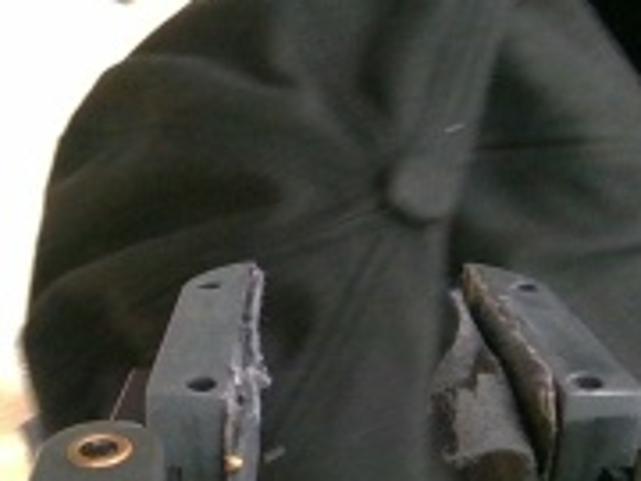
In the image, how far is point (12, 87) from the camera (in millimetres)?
416

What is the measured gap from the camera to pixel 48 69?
0.437m

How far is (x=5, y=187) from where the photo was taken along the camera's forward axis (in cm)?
38.9

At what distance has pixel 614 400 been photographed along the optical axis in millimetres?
76

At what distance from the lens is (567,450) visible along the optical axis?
0.077 meters

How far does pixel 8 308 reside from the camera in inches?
14.35

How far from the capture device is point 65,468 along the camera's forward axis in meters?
0.067
